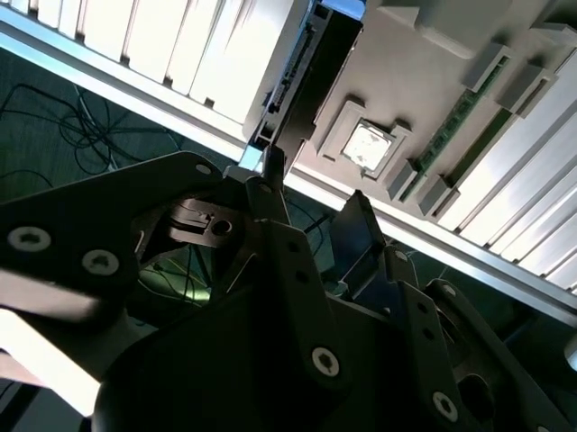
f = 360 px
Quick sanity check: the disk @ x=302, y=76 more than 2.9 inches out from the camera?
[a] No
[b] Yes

[b] Yes

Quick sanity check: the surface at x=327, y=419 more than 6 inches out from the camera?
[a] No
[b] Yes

[a] No

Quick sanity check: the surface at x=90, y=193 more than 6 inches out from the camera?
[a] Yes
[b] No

[b] No

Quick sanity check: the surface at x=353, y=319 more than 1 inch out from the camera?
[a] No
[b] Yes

[b] Yes

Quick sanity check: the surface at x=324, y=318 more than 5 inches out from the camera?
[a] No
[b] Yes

[a] No

